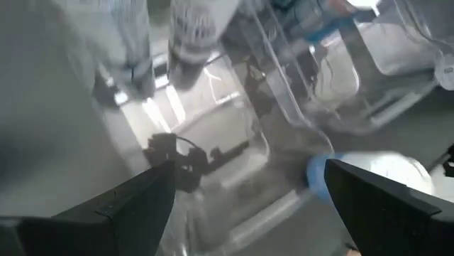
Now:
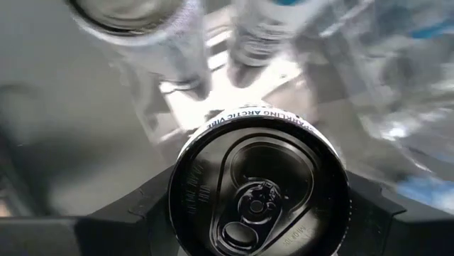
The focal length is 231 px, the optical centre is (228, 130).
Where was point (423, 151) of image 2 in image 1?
[334, 133]
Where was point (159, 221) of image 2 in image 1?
on the gripper
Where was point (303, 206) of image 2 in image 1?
moved
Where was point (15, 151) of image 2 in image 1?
out of view
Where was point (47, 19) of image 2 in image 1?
out of view
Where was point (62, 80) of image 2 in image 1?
out of view
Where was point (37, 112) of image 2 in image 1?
out of view
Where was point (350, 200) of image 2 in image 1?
on the gripper
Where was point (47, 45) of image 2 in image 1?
out of view
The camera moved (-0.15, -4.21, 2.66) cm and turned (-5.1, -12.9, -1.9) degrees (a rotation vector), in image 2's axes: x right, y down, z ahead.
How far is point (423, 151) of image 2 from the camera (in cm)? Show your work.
Match in image 1: (334, 133)
Lens distortion: small
Without the rotation = (334, 133) rotated by (5.1, 12.9, 1.9) degrees = (406, 116)
Shift in y = 116 - 151 = -35 px
Pixels from centre = 116 - 130 = -14 px
Depth = (focal length * move down - pixels from centre * move ahead) / shift = (231 * (-4.21) - (-14) * 2.66) / (-35) = (-972.51 - (-37.24)) / (-35) = -935.27 / (-35) = 26.7 cm
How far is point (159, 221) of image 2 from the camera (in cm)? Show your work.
Match in image 1: it moves with the camera, so can't triangulate
Estimated depth ~ 6.8 cm
